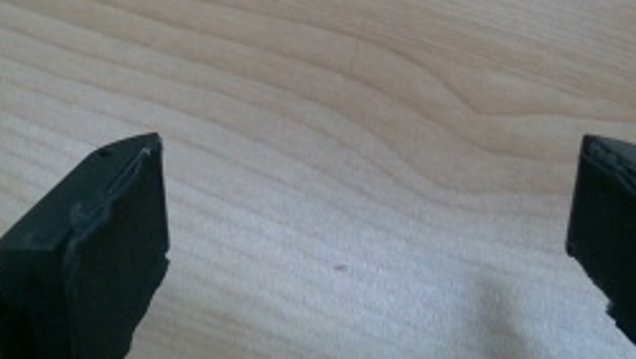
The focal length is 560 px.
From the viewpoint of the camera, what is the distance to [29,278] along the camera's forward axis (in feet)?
0.211

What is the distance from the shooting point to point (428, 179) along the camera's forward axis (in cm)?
14.2

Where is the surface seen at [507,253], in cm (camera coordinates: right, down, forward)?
(4.5, 1.7, 13.3)

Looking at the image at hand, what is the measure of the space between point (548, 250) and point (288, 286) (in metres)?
0.062

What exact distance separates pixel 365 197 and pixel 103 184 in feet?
0.249

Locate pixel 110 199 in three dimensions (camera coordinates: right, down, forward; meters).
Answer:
(-0.028, 0.003, 0.075)

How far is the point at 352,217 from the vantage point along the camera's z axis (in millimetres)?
139

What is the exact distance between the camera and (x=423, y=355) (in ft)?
0.409

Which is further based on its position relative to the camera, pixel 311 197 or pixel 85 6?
pixel 85 6

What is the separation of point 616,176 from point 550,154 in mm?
64

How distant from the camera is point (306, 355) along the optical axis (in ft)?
0.412

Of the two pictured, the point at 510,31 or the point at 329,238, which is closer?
the point at 329,238

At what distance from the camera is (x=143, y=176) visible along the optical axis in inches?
3.36

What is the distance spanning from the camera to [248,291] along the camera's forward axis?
0.433 feet

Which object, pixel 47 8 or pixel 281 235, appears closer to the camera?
pixel 281 235

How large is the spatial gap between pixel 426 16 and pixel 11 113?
124 mm

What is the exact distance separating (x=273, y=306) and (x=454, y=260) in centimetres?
4.4

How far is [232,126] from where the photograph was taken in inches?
5.95

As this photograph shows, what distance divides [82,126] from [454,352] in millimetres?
113

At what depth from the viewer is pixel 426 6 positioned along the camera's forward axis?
0.166m

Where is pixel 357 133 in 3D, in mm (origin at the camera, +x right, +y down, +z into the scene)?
(11, -12, 148)
